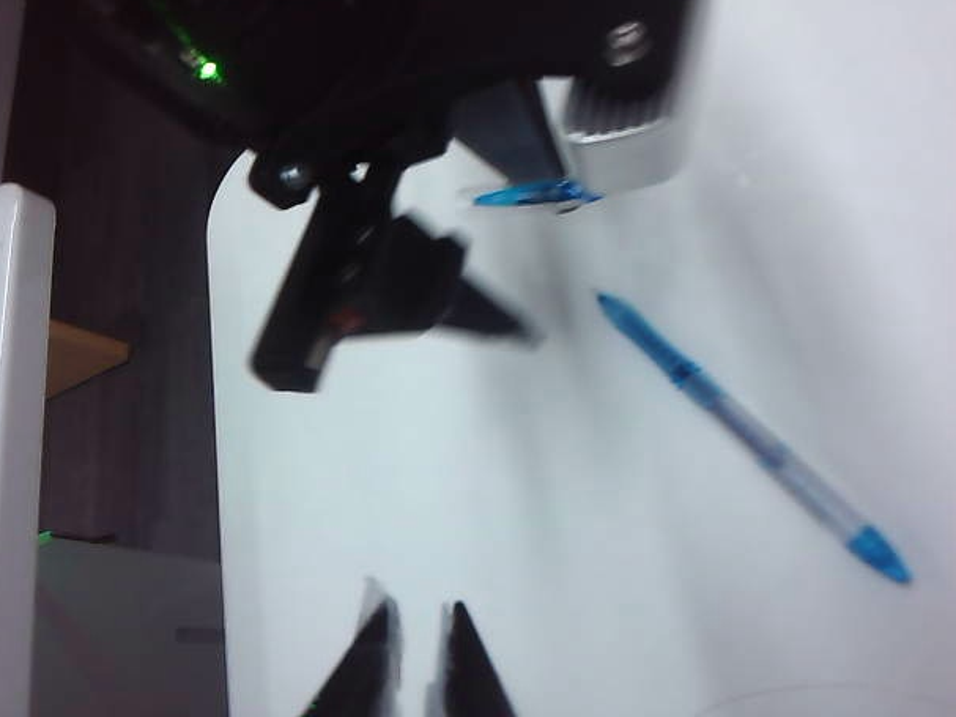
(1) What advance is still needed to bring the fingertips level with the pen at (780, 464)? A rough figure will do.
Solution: 12 cm.
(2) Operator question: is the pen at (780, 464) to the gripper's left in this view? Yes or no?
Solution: No.
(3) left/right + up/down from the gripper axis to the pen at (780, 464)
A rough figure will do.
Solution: Right: 11 cm, then down: 8 cm.
